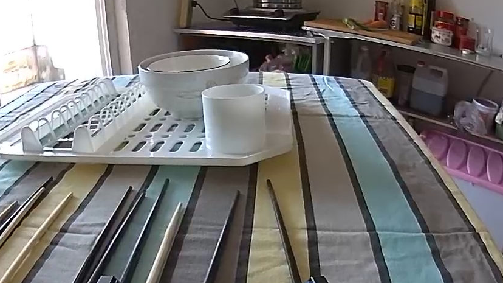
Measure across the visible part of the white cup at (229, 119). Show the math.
Actual span ≈ 6.4 cm
Edges: (203, 119), (265, 119)
Apparent span = 265 − 203 = 62 px
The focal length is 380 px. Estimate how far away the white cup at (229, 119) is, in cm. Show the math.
Depth = focal length × actual span / apparent span = 380 × 6.4 / 62 = 39.2 cm
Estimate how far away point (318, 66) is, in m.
1.38
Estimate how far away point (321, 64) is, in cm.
137.6
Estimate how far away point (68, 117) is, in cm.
50.9
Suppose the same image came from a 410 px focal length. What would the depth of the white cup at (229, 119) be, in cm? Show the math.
Depth = focal length × actual span / apparent span = 410 × 6.4 / 62 = 42.3 cm
